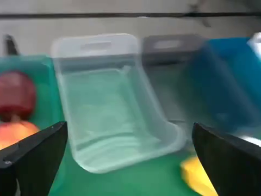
I need the distance between the fingertips and the dark red beet seen at (12, 94). [mm] Answer: about 185 mm
